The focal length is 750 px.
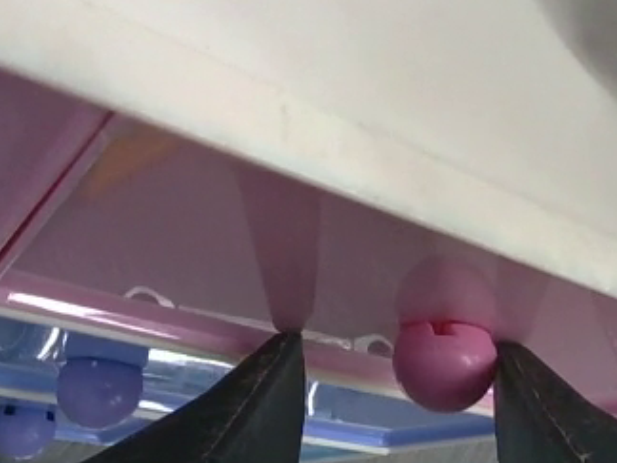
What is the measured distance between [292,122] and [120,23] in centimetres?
2.0

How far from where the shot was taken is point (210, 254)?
4.16 inches

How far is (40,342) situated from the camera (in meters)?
0.165

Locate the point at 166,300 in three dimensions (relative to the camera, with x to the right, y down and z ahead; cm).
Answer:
(-2.2, 1.1, 12.2)

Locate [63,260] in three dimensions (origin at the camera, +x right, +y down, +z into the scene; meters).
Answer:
(-0.034, 0.004, 0.109)

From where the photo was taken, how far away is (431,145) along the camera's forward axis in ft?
0.318

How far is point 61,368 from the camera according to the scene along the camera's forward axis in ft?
0.567

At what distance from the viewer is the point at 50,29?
0.074m

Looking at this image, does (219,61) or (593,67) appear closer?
(219,61)

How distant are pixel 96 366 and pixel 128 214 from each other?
0.277 ft

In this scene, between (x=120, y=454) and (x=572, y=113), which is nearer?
(x=120, y=454)

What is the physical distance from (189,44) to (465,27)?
0.045 metres

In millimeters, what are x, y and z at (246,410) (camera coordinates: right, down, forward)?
(-8, 24, 103)

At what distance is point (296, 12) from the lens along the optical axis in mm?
92

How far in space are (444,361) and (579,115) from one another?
46 millimetres

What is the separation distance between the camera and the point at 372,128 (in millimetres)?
92

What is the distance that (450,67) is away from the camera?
0.104 m

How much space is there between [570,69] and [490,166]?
2.9 cm

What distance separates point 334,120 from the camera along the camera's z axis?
3.43 inches

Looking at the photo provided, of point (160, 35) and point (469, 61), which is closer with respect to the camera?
point (160, 35)

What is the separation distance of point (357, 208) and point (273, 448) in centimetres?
4.2
